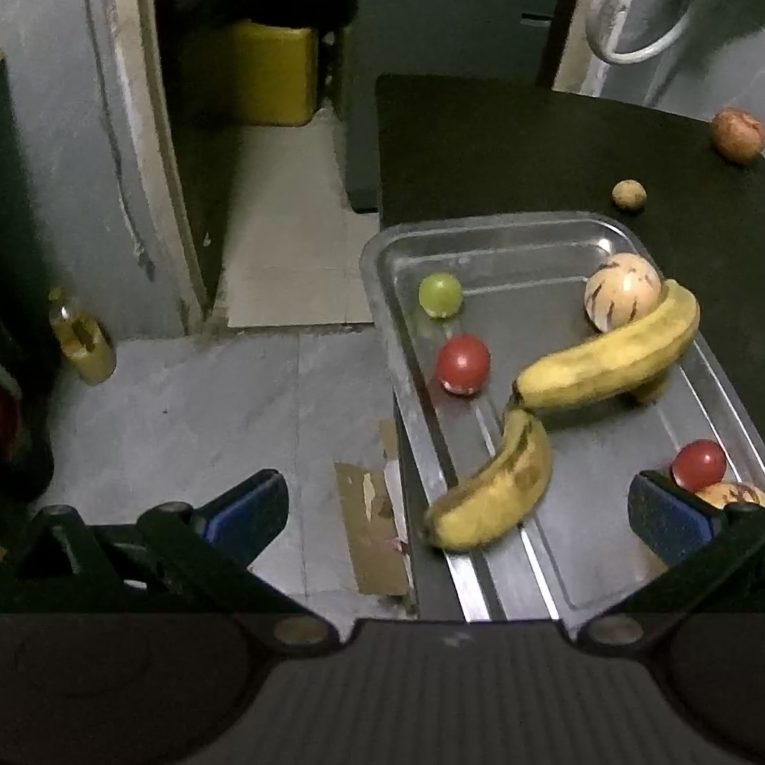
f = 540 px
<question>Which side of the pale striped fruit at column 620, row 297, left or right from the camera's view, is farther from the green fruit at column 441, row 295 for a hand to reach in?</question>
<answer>right</answer>
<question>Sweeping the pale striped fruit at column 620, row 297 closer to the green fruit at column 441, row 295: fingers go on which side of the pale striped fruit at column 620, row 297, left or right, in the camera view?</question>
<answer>right</answer>
